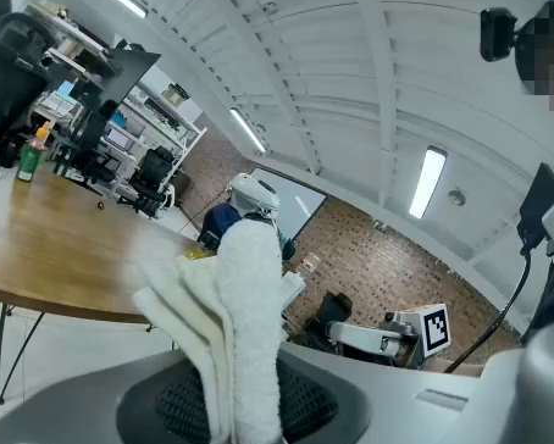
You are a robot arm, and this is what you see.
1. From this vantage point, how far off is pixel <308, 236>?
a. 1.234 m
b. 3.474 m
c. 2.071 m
b.
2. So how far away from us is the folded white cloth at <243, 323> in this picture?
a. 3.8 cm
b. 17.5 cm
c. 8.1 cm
c.
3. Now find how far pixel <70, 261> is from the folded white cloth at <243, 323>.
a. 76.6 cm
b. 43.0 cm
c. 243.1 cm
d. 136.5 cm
b.
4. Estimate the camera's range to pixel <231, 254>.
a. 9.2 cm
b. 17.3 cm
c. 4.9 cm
a.
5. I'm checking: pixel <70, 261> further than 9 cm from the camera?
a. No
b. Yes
b.
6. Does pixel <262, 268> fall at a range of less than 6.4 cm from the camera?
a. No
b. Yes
a.
